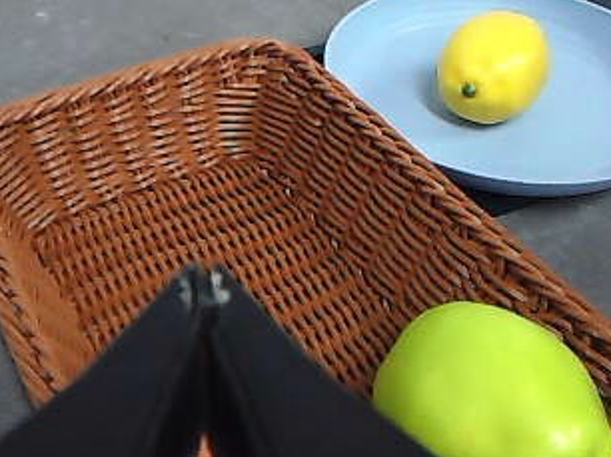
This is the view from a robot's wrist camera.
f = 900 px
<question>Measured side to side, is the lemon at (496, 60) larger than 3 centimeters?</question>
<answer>yes</answer>
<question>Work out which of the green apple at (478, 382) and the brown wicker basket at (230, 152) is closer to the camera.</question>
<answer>Comparing the green apple at (478, 382) with the brown wicker basket at (230, 152), the nearer to the camera is the green apple.</answer>
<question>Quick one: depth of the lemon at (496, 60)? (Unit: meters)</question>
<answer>Looking through the camera, the lemon at (496, 60) is about 0.484 meters away.</answer>
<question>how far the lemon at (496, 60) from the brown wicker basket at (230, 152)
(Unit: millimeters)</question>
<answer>The brown wicker basket at (230, 152) lies at a distance from the lemon at (496, 60) of about 150 millimeters.</answer>
